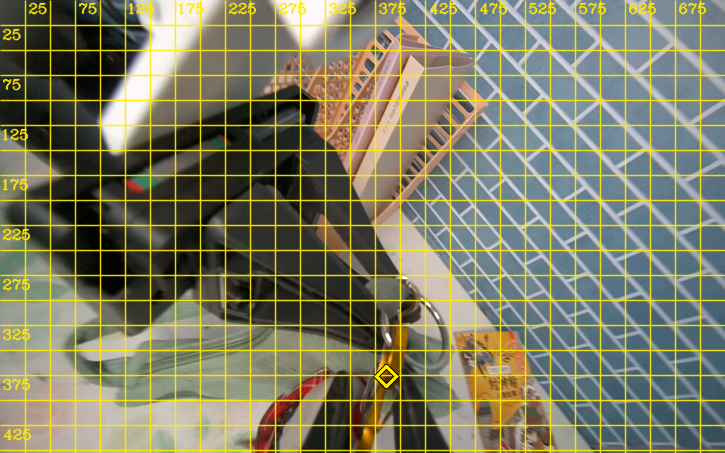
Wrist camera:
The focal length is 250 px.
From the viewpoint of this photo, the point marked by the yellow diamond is 0.087 m away.
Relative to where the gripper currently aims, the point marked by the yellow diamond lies 0.006 m to the right and 0.009 m up.
